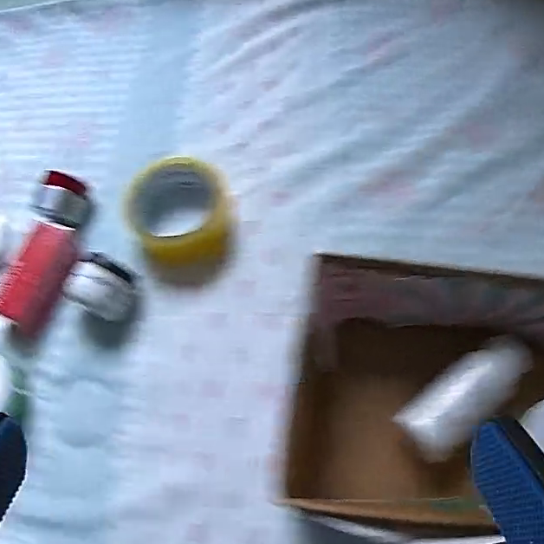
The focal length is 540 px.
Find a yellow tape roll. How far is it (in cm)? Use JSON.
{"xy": [181, 208], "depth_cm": 51.9}
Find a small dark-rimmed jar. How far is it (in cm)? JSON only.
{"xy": [106, 288], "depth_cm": 45.0}
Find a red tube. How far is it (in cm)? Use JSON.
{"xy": [38, 271], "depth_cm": 47.4}
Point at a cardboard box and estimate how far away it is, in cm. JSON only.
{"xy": [331, 371], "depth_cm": 42.3}
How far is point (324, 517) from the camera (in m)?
0.304
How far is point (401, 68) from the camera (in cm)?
55.5
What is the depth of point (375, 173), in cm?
50.1
